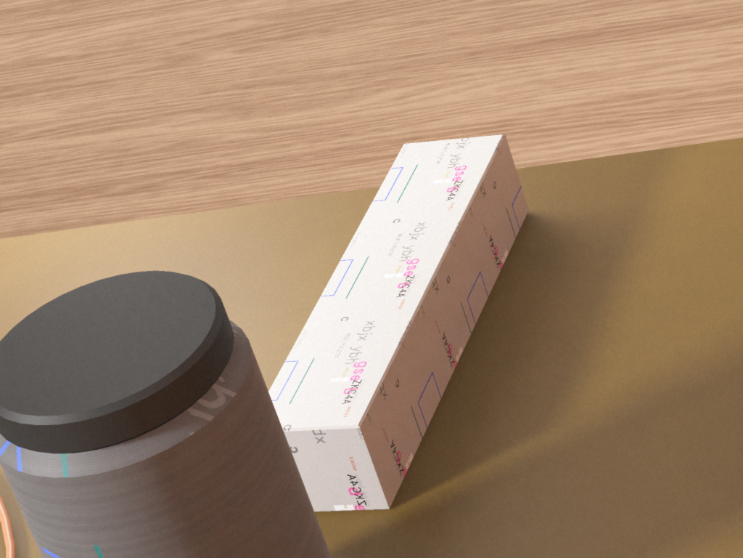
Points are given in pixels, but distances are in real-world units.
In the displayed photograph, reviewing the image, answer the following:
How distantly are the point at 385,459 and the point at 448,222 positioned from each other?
0.126 m

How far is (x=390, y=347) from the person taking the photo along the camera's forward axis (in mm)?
1029

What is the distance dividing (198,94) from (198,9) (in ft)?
0.693

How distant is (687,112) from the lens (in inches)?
100.07

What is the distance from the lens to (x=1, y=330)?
3.970 ft

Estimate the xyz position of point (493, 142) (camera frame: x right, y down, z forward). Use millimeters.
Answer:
(51, -57, 1139)

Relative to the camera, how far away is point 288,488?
2.933ft

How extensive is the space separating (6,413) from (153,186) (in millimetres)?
1882

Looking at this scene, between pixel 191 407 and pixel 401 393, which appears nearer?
pixel 191 407

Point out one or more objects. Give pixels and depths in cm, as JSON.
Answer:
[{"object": "box", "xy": [397, 319], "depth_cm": 104.4}]

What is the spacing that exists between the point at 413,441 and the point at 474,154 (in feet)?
0.505

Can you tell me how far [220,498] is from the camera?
2.842 ft

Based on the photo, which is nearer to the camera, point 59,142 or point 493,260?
point 493,260

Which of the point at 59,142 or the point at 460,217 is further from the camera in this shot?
the point at 59,142

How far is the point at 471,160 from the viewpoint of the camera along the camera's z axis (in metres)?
1.132

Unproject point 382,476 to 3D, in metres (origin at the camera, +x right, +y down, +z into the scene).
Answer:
(0.004, 0.073, 1.006)

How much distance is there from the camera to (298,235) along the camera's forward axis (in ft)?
3.948

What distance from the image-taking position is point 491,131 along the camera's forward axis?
262.2 cm
